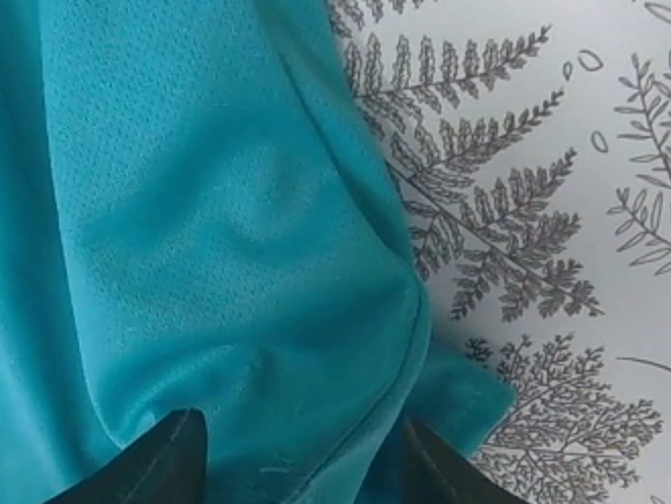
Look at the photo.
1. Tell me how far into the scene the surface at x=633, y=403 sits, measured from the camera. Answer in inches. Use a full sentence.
In camera coordinates, the surface at x=633, y=403 has a depth of 7.7 inches.
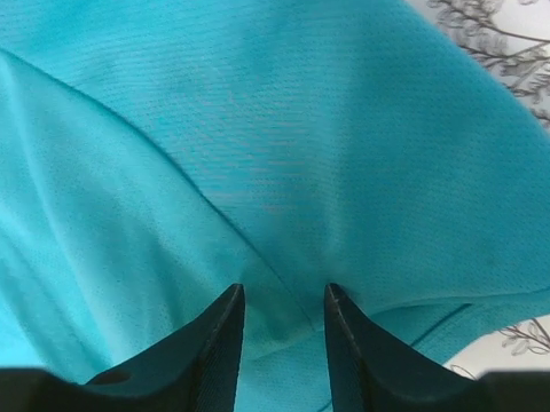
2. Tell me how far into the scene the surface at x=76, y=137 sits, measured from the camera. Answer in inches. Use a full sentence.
In camera coordinates, the surface at x=76, y=137 has a depth of 5.7 inches.
